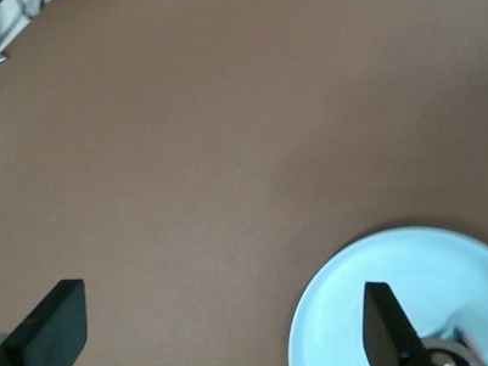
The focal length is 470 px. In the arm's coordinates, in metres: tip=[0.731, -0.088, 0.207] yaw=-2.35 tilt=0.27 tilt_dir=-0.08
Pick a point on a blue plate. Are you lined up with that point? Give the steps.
Blue plate: at (449, 281)
Spot straight below the gripper: (289, 238)
Gap right in the image ≈ 0.116 m
Gap up in the image ≈ -0.030 m
Image right, in the arm's axes = (cos(yaw), sin(yaw)) = (cos(-2.35), sin(-2.35)) = (-0.703, -0.711)
Image up, in the arm's axes = (-sin(yaw), cos(yaw)) = (0.711, -0.703)
Move = gap right * image right + gap up * image up = 0.116 * (-0.703, -0.711) + (-0.030) * (0.711, -0.703) = (-0.103, -0.061) m
Target = tip + move = (0.731, -0.088) + (-0.103, -0.061) = (0.628, -0.149) m
Distance to move = sqrt((-0.103)^2 + (-0.061)^2) = 0.120 m
Lined up (within 0.02 m)? 0.120 >= 0.02, so no
